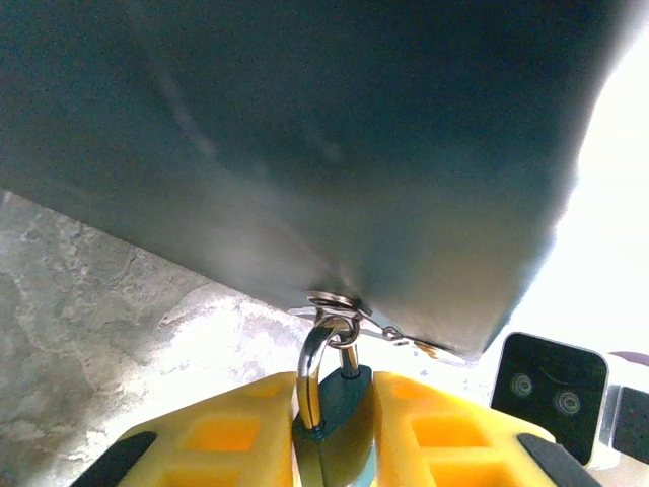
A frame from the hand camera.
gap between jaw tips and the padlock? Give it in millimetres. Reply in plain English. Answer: The padlock is 14 millimetres away.
